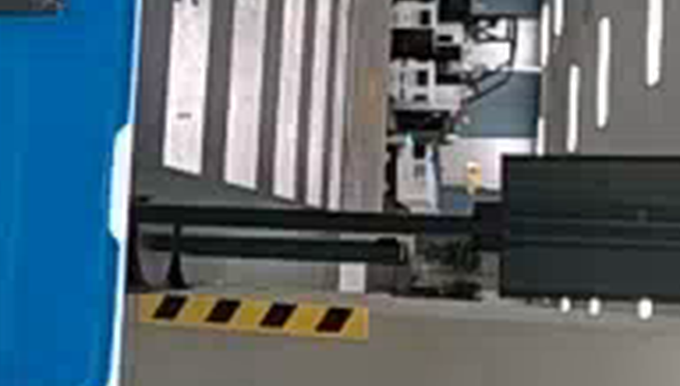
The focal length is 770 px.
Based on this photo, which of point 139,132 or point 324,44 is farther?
point 324,44

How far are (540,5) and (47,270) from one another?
7.77 m

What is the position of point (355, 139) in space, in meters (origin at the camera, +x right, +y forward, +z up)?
(0.152, 7.408, 0.506)

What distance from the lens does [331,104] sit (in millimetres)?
6091

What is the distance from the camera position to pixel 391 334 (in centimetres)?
248.0

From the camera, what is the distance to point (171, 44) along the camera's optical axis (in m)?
2.84

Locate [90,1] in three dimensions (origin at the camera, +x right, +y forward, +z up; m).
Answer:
(-0.183, 0.564, 0.140)

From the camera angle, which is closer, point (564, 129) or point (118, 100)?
point (118, 100)

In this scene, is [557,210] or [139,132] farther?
[139,132]

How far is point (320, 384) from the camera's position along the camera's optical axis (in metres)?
2.50

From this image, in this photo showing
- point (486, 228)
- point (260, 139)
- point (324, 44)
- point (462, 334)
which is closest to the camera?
point (486, 228)

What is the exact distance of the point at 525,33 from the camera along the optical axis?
7.76 m

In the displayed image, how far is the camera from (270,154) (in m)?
4.31

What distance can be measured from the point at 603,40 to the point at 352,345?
601.4 centimetres

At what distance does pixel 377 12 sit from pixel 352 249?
5.40 meters

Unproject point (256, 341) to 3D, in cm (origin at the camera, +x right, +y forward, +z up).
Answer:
(-27.6, 254.2, -49.4)

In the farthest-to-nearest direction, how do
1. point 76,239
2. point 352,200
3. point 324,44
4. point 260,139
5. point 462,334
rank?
1. point 352,200
2. point 324,44
3. point 260,139
4. point 462,334
5. point 76,239

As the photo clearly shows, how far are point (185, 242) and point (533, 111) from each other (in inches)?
228.09

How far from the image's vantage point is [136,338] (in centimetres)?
260.6

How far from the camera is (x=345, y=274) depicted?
7.26 meters

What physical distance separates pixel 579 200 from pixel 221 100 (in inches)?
80.13

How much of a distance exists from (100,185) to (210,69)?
277.9cm

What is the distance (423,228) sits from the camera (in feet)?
5.73
